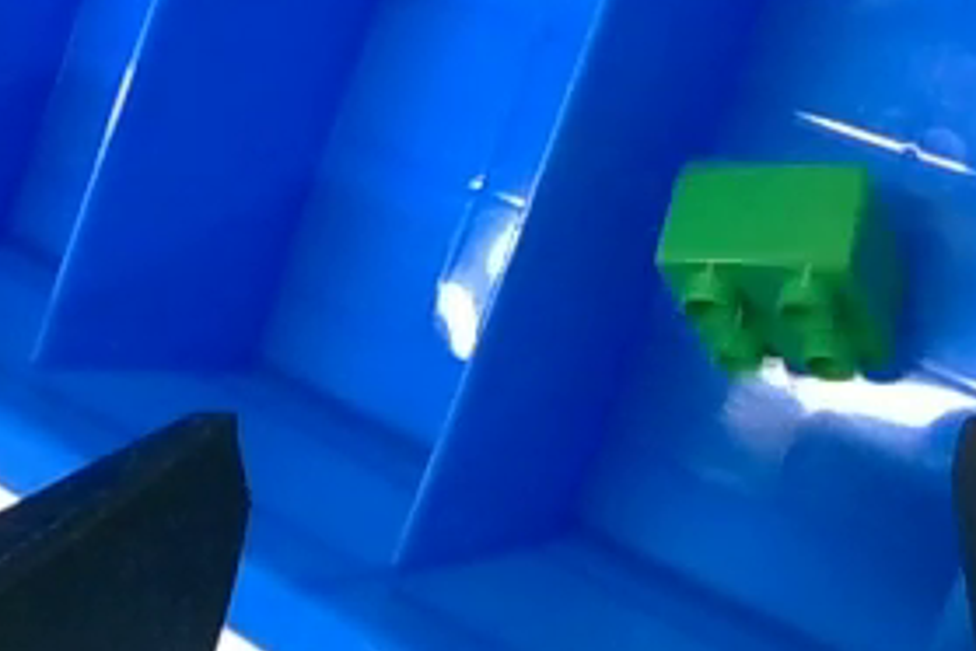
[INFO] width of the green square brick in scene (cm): 4.0
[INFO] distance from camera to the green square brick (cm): 20.7
